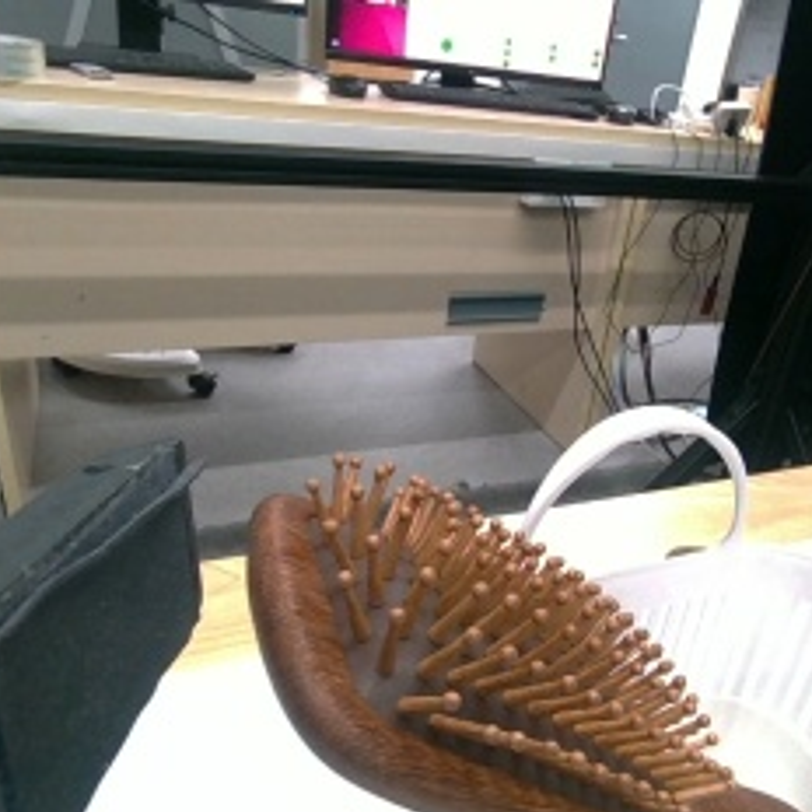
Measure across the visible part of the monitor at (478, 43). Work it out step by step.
Actual span ≈ 60.3 cm
Opposite edges: (327, 43), (607, 43)
Span in pixels = 607 − 327 = 280 px
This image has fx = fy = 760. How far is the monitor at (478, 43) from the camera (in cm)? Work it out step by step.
Depth = focal length × actual span ÷ span in pixels = 760 × 60.3 ÷ 280 = 163.7 cm
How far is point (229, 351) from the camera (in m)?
2.058
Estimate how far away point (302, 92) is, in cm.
132.0
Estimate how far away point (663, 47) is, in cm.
452.2
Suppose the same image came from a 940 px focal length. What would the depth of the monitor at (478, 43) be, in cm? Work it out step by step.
Depth = focal length × actual span ÷ span in pixels = 940 × 60.3 ÷ 280 = 202.4 cm
